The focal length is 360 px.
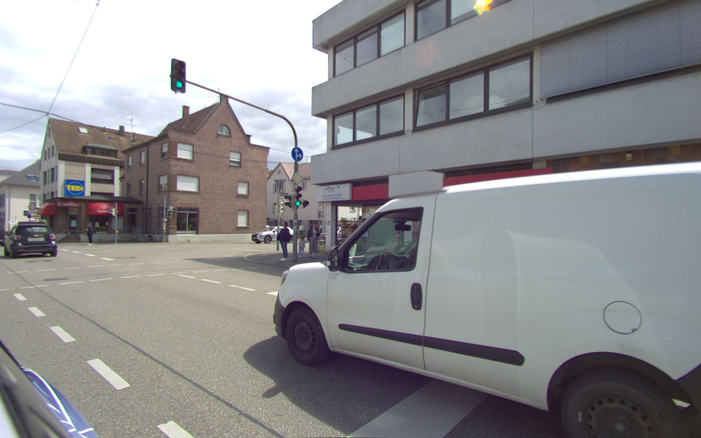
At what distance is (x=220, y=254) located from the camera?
20496mm

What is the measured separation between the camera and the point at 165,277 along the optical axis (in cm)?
1062

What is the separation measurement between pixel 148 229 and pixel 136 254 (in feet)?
60.6

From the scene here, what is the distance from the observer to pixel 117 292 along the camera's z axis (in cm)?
803

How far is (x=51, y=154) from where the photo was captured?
48560mm

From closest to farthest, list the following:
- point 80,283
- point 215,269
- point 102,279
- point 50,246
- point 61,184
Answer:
point 80,283, point 102,279, point 215,269, point 50,246, point 61,184

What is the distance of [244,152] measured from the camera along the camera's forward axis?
127 ft

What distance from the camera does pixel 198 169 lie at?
114 feet

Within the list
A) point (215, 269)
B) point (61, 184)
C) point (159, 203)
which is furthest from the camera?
point (61, 184)

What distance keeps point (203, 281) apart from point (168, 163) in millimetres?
27045

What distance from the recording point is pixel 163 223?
34.1 metres

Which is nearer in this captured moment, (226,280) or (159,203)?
(226,280)

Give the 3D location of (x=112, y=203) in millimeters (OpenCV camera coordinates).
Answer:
(-22738, -1324, 35634)

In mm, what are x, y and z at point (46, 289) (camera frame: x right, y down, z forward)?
(-6962, 1628, 8500)

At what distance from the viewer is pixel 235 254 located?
68.6 feet

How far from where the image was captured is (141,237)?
35.0 m

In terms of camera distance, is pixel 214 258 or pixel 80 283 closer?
pixel 80 283

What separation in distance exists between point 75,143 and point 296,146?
47.9m

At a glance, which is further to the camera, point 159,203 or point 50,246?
point 159,203

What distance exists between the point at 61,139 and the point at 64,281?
49.0 meters

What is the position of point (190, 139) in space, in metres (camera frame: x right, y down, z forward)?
(-14.58, -7.11, 34.28)

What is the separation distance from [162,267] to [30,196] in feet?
211

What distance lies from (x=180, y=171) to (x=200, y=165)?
2.07 metres
